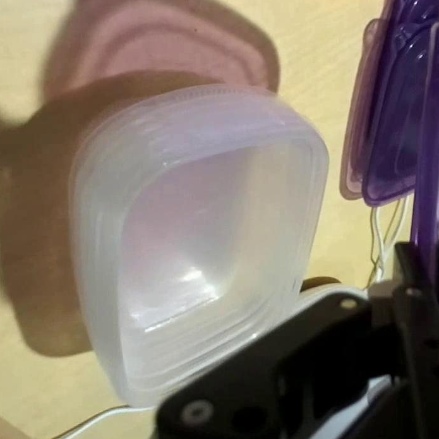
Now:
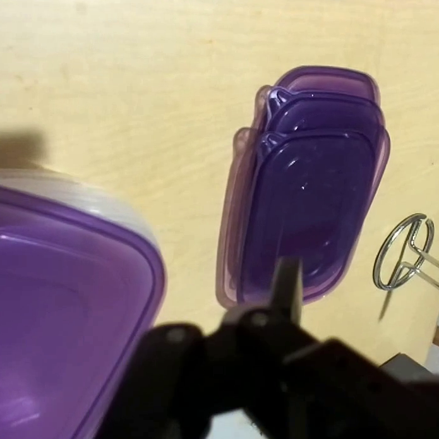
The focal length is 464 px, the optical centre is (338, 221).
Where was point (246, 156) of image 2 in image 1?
[373, 50]
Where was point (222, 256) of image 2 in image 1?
[346, 153]
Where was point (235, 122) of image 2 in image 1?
[366, 14]
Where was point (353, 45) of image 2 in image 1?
out of view
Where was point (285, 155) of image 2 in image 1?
[416, 47]
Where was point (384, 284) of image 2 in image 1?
out of view
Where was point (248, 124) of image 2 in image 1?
[378, 14]
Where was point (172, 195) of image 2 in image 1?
[309, 99]
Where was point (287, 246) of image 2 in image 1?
[406, 138]
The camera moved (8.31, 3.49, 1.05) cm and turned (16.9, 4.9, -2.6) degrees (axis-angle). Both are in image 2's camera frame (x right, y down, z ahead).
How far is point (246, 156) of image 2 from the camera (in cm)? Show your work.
Same point in image 1: (373, 50)
Lens distortion: small
Corrected for the turn = (373, 50) rotated by (-16.9, -4.9, 2.6) degrees = (336, 195)
Disparity in x = 336 - 246 = 90 px
Pixels from centre = 336 - 338 = -2 px
Depth = (focal length · move right - pixels from centre · move ahead) / disparity = (464 · 8.31 - (-2) · 1.05) / 90 = (3855.84 - (-2.1)) / 90 = 3857.94 / 90 = 42.9 cm
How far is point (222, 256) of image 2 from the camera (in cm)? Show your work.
Same point in image 1: (346, 153)
Lens distortion: small
Corrected for the turn = (346, 153) rotated by (-16.9, -4.9, 2.6) degrees = (306, 290)
Disparity in x = 306 - 222 = 84 px
Pixels from centre = 306 - 338 = -32 px
Depth = (focal length · move right - pixels from centre · move ahead) / disparity = (464 · 8.31 - (-32) · 1.05) / 84 = (3855.84 - (-33.6)) / 84 = 3889.44 / 84 = 46.3 cm
